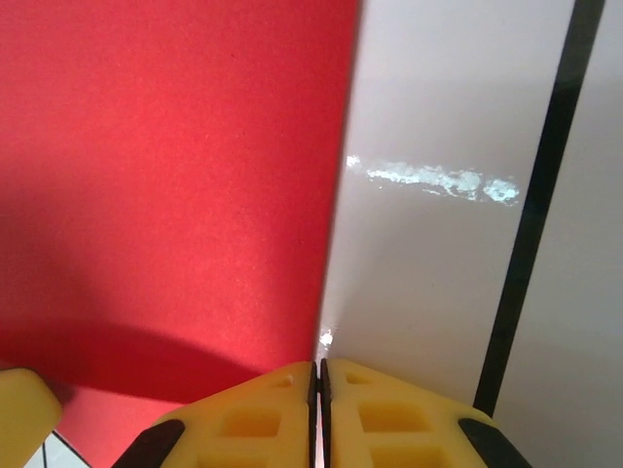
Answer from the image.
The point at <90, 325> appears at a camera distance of 0.116 m.
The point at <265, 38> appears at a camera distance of 0.081 m.
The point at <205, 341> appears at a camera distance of 0.109 m.
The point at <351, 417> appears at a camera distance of 0.064 m.
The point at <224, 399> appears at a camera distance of 0.071 m.
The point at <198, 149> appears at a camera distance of 0.094 m.
